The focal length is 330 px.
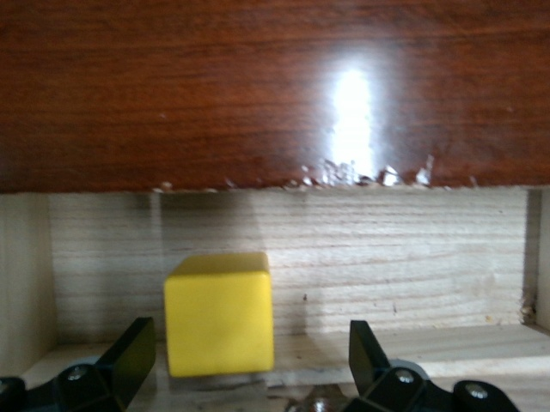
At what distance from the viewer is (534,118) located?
117mm

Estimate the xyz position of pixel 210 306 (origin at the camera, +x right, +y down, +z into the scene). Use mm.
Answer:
(-30, 45, 150)

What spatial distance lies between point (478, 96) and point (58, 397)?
166 mm

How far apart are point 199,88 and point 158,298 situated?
13.6cm

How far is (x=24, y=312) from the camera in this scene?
0.17 meters

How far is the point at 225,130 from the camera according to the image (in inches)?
4.40

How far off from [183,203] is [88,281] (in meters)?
0.07

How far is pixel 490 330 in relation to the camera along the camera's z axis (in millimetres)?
207

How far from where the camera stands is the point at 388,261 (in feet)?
0.67

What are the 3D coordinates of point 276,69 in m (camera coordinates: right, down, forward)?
(0.000, -0.046, 0.112)

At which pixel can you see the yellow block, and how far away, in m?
[221, 313], 0.151 m

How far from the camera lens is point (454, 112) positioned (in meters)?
0.12

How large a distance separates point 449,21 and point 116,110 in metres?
0.12

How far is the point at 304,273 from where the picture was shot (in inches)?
7.97

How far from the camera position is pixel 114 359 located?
0.380ft

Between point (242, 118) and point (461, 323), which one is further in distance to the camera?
point (461, 323)

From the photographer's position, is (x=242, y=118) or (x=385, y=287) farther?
(x=385, y=287)

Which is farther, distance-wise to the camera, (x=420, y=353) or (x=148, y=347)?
(x=420, y=353)
